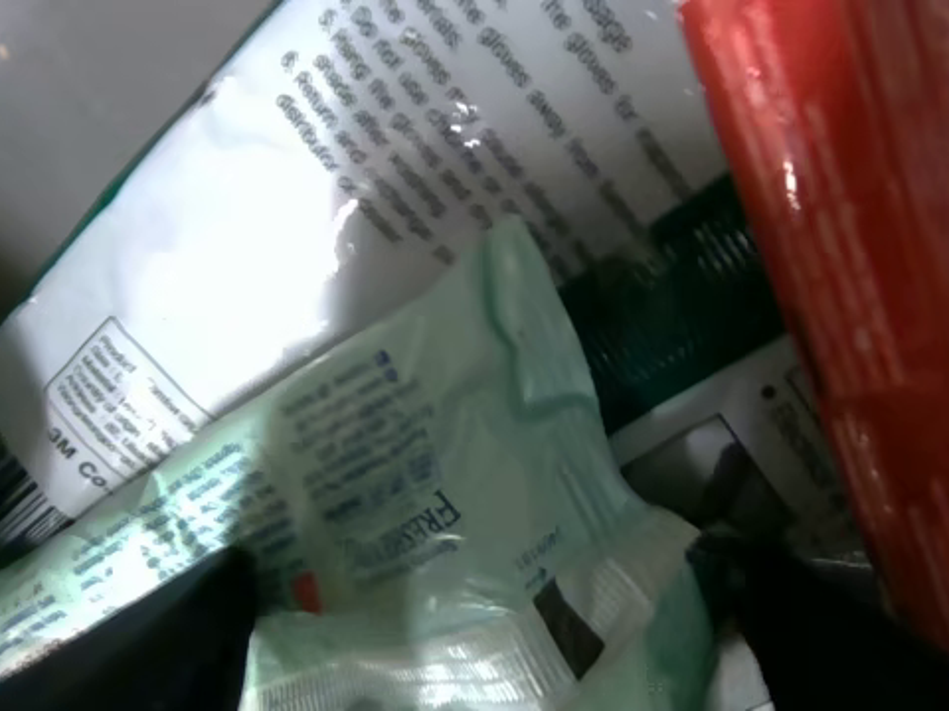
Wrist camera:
the red package at (x=908, y=297) sideways correction (millimetres) ... right 42
the pale green packet at (x=433, y=514) in-plane gripper correction (millimetres) ... left 7; up 21
distance from camera to the pale green packet at (x=433, y=514) (millimetres) ... 78
